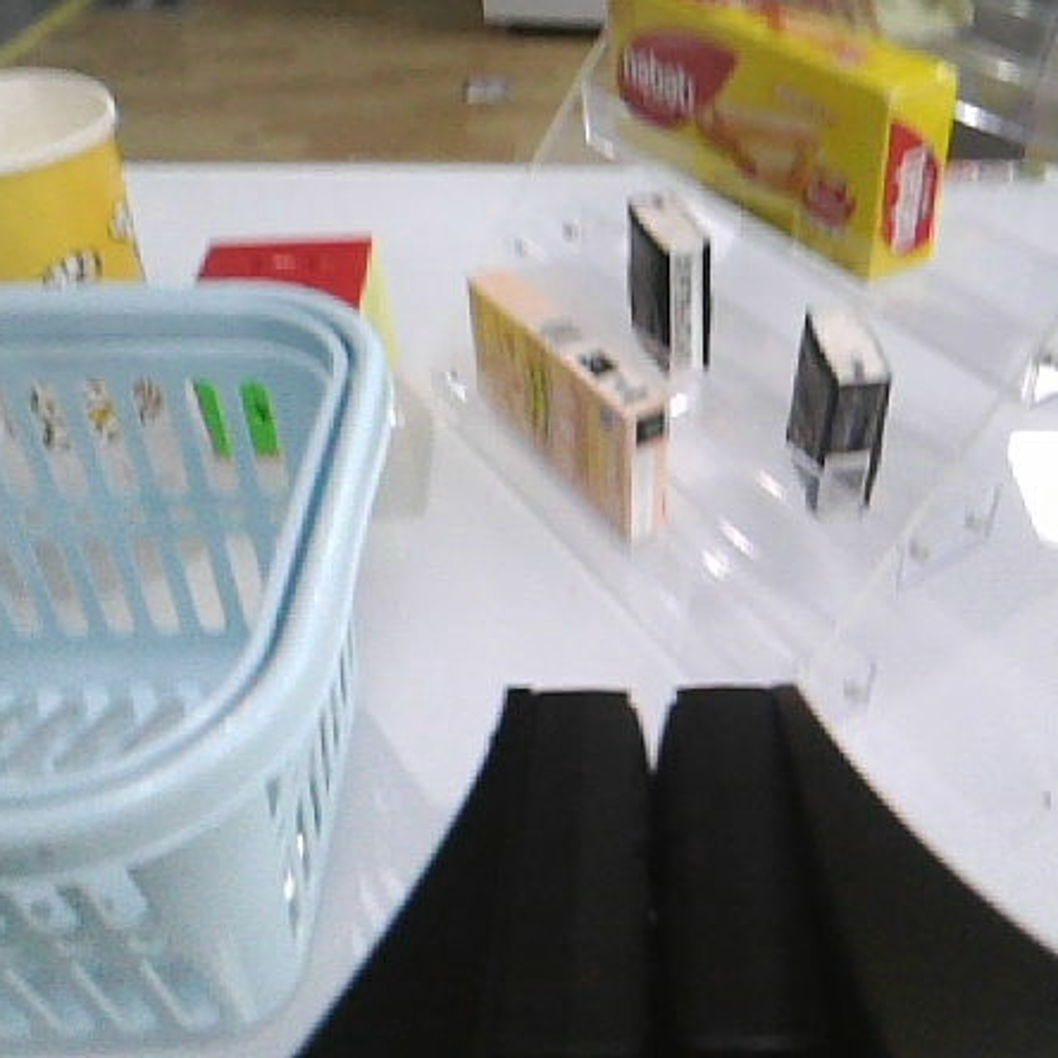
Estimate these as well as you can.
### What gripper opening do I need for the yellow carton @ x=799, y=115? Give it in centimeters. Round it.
I'd put it at 9 centimeters.

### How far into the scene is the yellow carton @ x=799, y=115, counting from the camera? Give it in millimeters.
The depth is 491 millimeters.

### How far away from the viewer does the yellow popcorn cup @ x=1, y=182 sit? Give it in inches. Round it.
The camera is 21 inches from the yellow popcorn cup @ x=1, y=182.

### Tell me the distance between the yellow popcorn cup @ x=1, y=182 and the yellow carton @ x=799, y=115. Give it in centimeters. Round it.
Roughly 35 centimeters.

